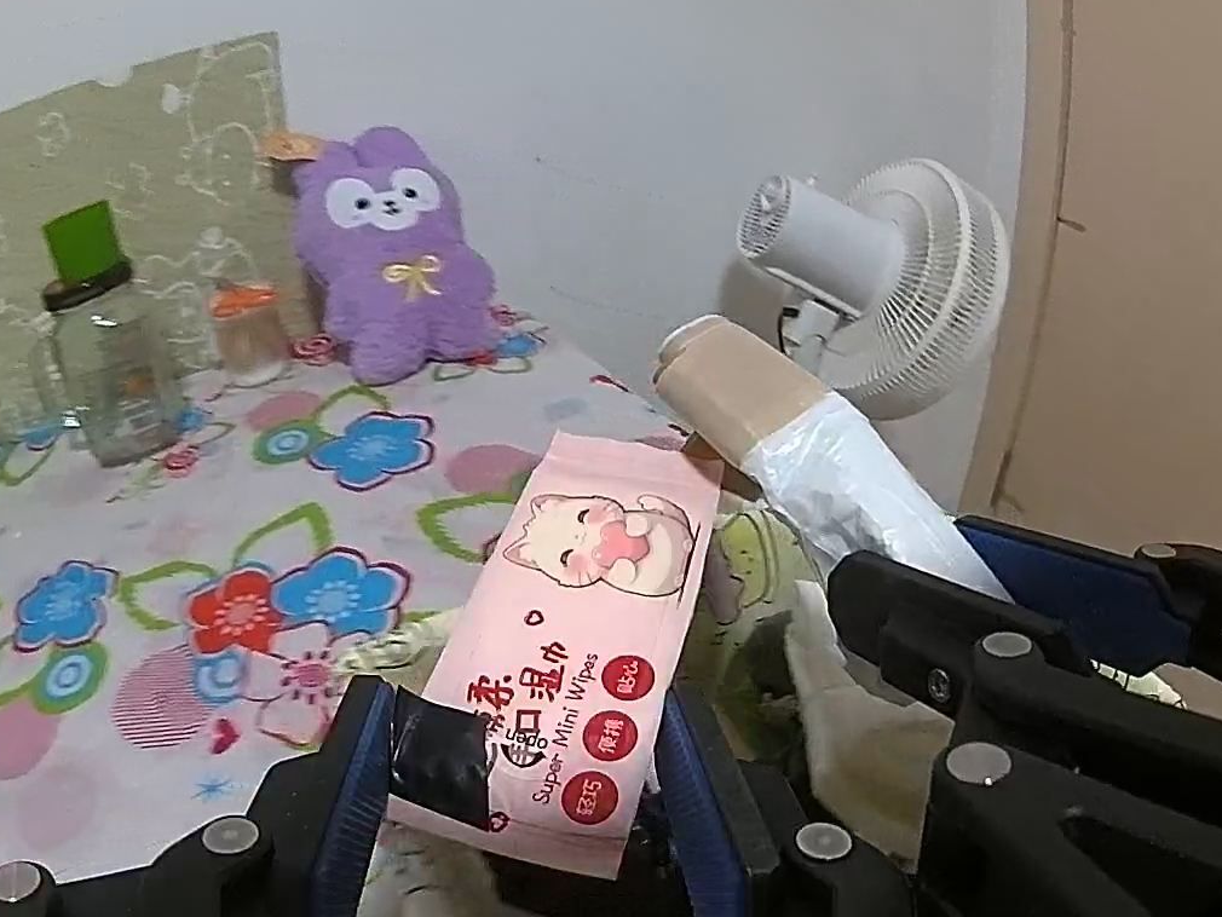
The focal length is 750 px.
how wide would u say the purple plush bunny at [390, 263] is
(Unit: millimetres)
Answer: 124 millimetres
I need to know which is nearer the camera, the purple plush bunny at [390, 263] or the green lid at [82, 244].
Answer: the green lid
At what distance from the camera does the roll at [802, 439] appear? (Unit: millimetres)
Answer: 138 millimetres
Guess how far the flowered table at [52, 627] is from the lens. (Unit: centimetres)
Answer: 35.9 centimetres
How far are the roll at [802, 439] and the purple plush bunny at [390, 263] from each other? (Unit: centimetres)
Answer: 45.1 centimetres
